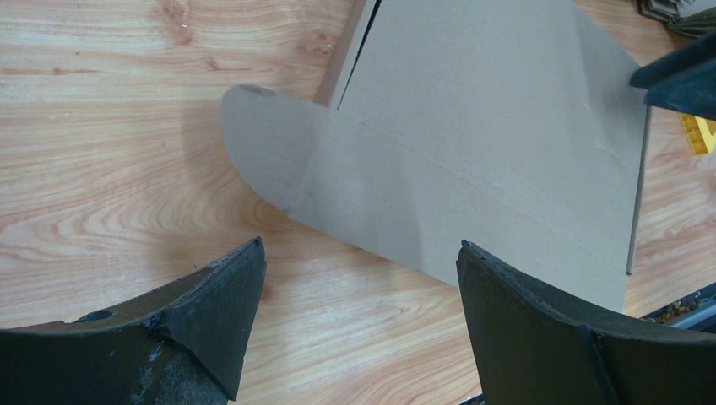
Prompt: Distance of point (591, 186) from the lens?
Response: 26.6 centimeters

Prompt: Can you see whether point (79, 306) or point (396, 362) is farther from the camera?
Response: point (396, 362)

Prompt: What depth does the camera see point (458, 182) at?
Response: 21.2 centimeters

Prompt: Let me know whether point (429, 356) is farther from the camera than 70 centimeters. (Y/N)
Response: N

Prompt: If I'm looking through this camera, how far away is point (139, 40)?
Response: 20.5 centimeters

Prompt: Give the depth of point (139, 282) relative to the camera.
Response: 19.3 centimeters

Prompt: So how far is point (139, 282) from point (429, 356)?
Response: 19.4 centimeters

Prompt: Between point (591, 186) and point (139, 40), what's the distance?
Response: 31.1 centimeters

